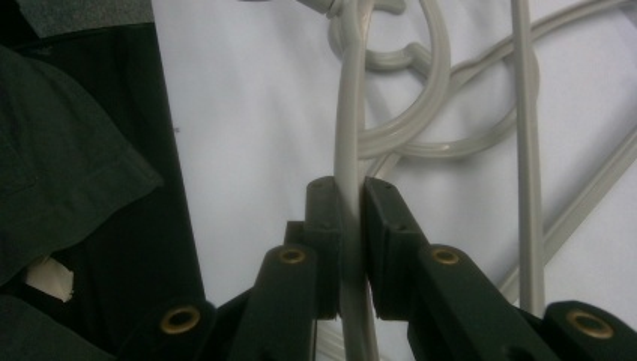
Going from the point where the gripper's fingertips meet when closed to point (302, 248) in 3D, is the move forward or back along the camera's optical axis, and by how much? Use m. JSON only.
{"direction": "back", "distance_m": 0.040}

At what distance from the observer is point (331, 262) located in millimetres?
75

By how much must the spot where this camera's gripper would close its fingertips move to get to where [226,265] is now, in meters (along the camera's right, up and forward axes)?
(-0.055, -0.036, 0.050)

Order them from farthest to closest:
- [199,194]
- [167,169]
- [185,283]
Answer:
[167,169] > [185,283] > [199,194]

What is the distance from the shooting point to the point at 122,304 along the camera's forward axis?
0.216m

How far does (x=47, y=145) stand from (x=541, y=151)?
343 millimetres

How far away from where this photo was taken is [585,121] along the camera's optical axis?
200 millimetres

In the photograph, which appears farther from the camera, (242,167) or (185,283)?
(185,283)

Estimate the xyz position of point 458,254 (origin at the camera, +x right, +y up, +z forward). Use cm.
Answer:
(3.1, -1.6, 7.1)

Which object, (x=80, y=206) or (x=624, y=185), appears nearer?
(x=624, y=185)

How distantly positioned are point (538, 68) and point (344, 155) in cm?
17.5

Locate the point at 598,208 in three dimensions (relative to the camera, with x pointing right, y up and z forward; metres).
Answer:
(0.157, -0.016, 0.181)

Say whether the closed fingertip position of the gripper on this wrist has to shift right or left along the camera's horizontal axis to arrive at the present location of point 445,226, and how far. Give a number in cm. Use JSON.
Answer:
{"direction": "right", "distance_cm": 5.9}

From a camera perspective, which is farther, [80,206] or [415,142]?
[80,206]

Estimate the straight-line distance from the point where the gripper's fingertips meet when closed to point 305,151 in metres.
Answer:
0.078

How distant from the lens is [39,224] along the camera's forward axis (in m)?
0.225

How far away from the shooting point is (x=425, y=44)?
215mm

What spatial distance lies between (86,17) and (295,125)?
48.25 inches

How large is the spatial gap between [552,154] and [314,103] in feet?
0.472

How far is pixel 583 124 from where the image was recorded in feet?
0.654

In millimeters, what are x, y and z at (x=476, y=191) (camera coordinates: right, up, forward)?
(89, -6, 182)

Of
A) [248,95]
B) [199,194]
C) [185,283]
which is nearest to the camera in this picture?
[199,194]

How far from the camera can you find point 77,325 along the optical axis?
211 millimetres

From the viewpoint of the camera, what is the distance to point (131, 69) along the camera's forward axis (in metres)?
0.287

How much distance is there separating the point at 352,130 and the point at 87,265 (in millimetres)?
214

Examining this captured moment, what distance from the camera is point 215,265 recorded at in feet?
0.532

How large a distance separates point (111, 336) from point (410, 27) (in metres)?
0.282
